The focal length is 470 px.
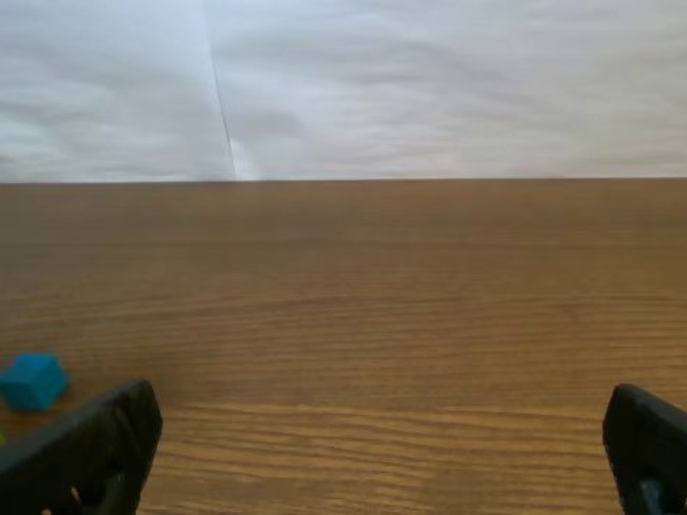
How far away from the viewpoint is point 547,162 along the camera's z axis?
0.596m

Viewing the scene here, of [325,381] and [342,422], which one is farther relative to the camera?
[325,381]

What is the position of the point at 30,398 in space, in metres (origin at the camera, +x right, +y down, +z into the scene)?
(-0.210, 0.095, 0.330)

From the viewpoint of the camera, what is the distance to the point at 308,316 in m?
0.400

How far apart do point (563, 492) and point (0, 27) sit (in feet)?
2.464

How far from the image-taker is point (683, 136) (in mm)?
555

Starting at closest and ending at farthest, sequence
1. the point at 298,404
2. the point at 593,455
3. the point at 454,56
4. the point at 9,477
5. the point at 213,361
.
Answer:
the point at 9,477 → the point at 593,455 → the point at 298,404 → the point at 213,361 → the point at 454,56

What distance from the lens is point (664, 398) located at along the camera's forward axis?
296 millimetres

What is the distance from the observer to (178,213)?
58.5cm

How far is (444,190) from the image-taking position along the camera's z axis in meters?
0.594

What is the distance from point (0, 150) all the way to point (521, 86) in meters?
0.703

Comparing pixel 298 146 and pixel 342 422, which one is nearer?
pixel 342 422

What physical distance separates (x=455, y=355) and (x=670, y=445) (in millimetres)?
279

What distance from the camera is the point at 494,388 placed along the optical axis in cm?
31.6

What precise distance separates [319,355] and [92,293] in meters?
0.237

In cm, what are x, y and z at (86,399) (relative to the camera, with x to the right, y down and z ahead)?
(-17.9, 10.0, 33.9)

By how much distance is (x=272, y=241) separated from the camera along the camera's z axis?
511 millimetres
